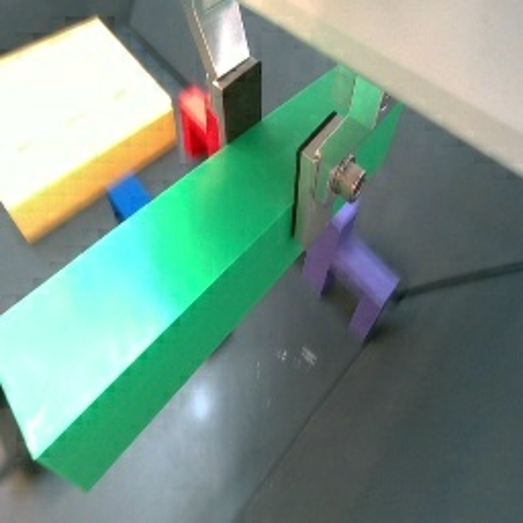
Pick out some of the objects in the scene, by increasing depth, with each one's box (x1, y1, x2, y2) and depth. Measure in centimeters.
1. purple H-shaped block: [302, 202, 398, 341], 33.6 cm
2. blue block: [108, 174, 151, 223], 40.0 cm
3. red plastic block: [178, 86, 221, 157], 42.3 cm
4. yellow rectangular block: [0, 18, 176, 243], 44.0 cm

